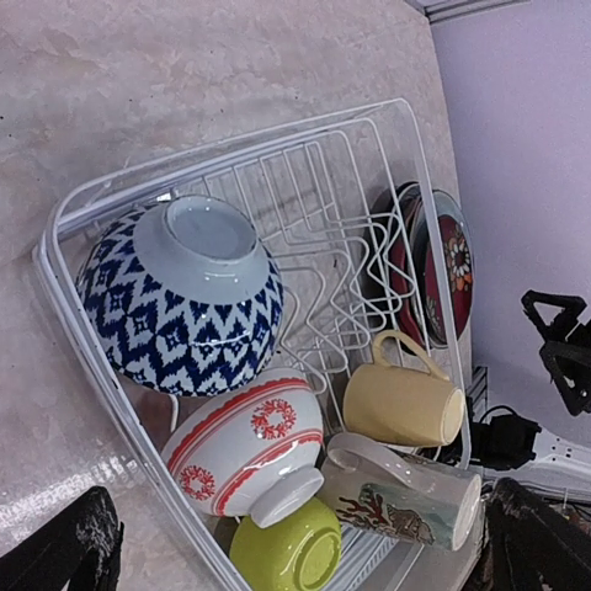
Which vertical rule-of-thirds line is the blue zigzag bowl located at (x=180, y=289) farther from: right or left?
Right.

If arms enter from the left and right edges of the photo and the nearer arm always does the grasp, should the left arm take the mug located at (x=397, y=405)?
No.

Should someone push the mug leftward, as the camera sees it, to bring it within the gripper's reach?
Yes.

